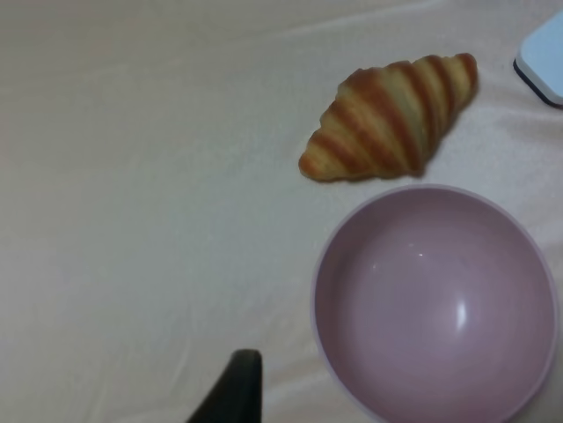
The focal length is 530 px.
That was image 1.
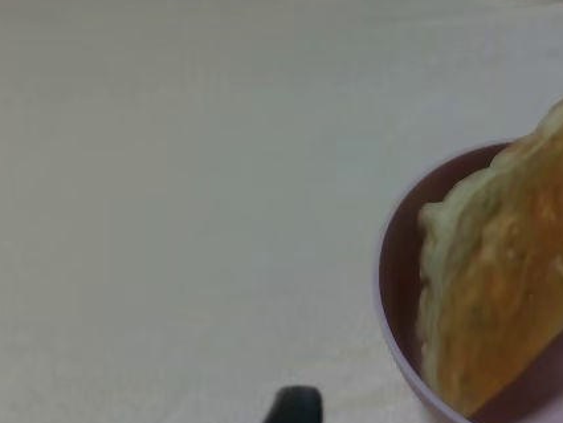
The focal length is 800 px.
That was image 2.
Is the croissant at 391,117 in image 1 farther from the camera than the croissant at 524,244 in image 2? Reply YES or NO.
YES
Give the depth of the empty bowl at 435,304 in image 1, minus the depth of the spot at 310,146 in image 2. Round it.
-9 centimetres
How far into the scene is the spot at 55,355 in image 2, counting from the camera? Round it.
About 39 centimetres
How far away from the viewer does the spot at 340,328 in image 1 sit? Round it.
About 35 centimetres
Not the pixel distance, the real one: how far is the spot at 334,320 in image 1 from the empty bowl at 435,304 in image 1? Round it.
About 8 centimetres
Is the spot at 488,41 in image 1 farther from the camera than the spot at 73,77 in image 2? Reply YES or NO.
NO
